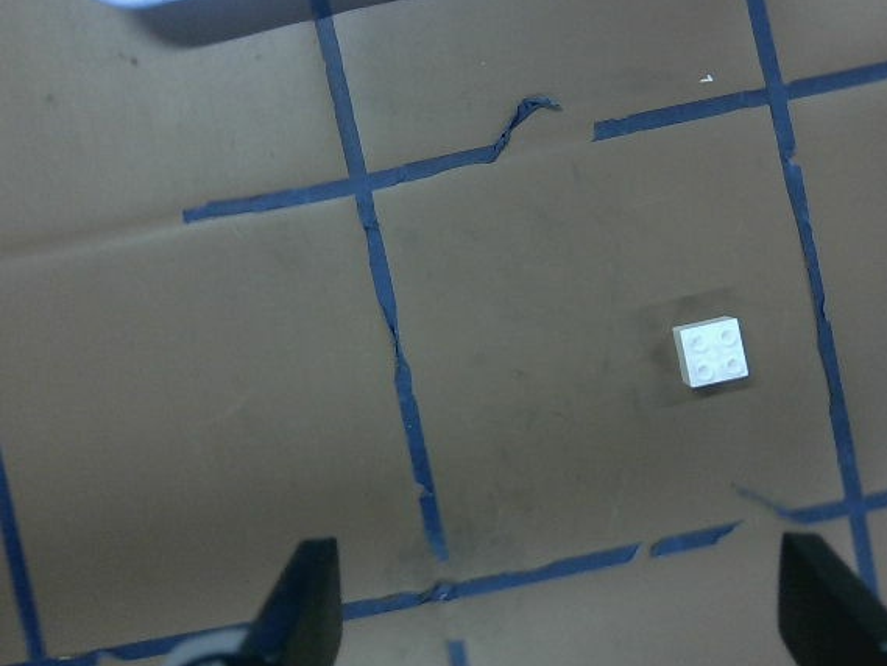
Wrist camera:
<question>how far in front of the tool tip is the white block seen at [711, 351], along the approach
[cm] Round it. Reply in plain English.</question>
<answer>Depth-wise, along the approach, the white block seen at [711, 351] lies in front of the fingers by 23 centimeters.</answer>
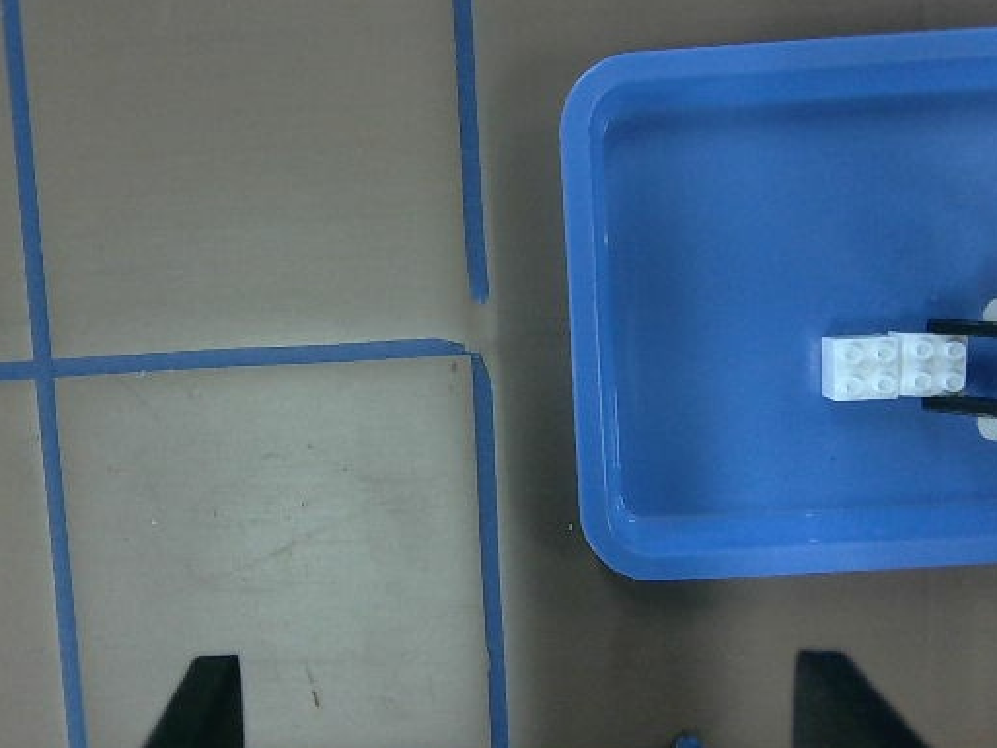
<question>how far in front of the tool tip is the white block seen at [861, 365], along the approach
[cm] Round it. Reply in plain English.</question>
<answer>Depth-wise, along the approach, the white block seen at [861, 365] lies in front of the fingers by 31 centimeters.</answer>
